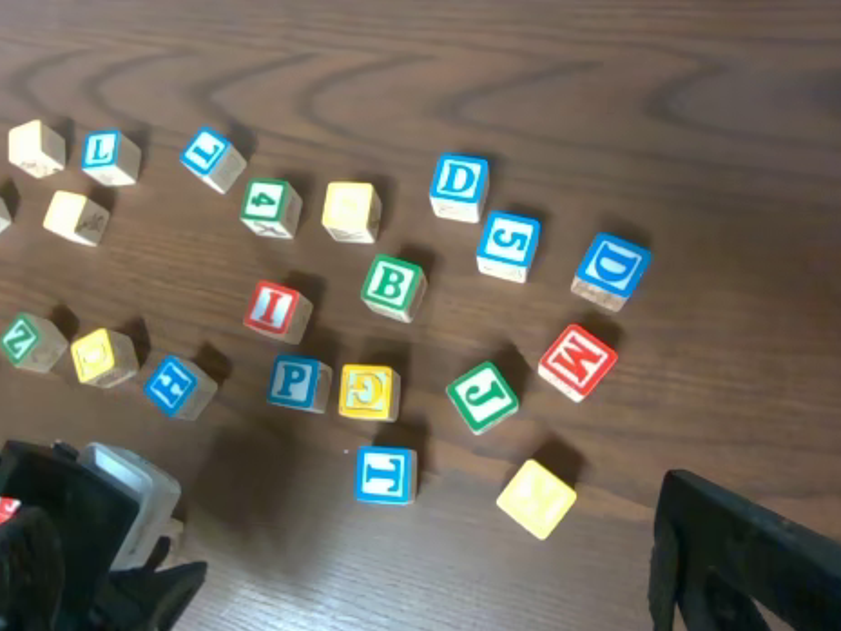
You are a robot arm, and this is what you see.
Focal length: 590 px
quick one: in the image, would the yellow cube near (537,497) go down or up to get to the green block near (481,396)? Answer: up
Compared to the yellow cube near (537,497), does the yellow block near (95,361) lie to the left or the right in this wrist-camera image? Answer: left
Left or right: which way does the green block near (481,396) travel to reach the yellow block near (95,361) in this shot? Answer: left
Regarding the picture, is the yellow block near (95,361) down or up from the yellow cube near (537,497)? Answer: up
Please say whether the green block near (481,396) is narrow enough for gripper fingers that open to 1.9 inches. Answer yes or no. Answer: yes
